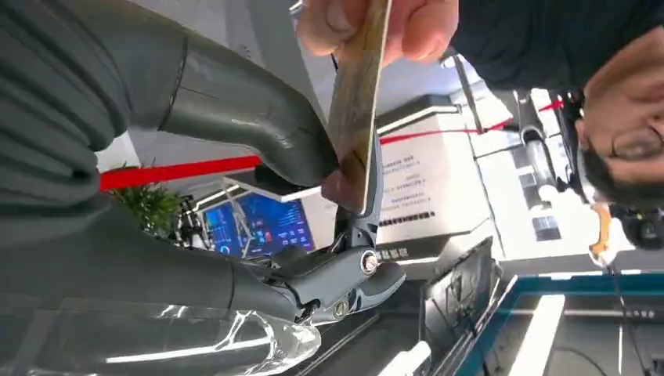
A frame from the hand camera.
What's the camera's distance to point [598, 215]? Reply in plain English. Maybe 1.51 meters.
